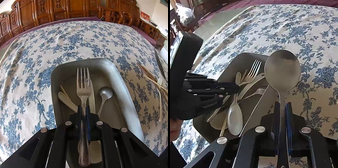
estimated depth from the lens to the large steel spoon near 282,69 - 14.9 centimeters
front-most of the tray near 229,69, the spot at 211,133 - the spot at 211,133
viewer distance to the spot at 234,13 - 72.4 centimeters
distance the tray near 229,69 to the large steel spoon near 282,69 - 17.0 centimeters
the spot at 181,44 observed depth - 11.8 centimeters
